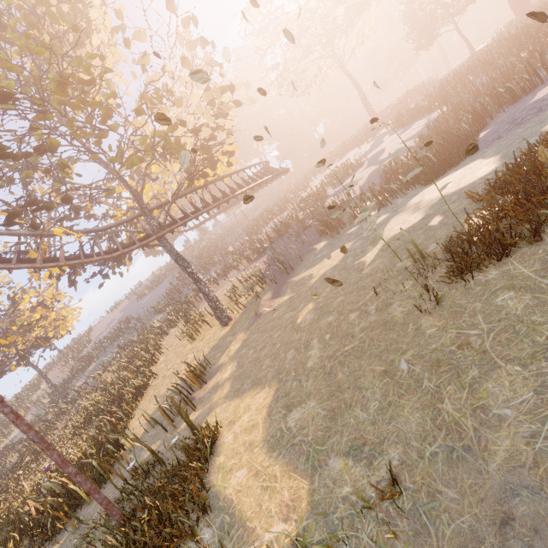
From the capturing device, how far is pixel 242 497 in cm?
434

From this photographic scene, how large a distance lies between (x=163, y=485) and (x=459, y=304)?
22.7 feet

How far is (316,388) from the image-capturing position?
5387mm

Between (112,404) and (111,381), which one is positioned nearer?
(112,404)

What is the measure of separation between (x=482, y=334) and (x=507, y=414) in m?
1.16

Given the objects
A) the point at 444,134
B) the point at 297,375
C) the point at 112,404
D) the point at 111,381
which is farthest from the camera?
the point at 111,381

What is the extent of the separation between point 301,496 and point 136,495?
17.5 ft

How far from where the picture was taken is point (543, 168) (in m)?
5.54

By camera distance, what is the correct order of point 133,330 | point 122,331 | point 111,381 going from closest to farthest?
1. point 111,381
2. point 133,330
3. point 122,331

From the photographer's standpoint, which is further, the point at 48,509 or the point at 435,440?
the point at 48,509

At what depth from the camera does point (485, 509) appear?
2.45m

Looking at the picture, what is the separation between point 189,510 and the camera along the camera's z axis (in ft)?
15.8

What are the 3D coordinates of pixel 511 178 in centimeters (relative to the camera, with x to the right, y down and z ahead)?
(499, -200, 575)

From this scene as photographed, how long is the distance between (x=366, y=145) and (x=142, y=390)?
106 ft

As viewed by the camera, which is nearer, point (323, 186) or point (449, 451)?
point (449, 451)

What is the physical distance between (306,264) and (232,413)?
10118 millimetres

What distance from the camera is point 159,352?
2083 centimetres

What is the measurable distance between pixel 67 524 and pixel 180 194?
15986 mm

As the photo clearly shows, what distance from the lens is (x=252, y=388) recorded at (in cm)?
744

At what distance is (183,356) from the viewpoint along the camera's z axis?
1700 cm

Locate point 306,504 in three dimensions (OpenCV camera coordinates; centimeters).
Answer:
(43, 302, 359)

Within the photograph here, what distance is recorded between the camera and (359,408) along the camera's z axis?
4.26 metres

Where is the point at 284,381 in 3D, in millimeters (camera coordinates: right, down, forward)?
(253, 2538, 6473)
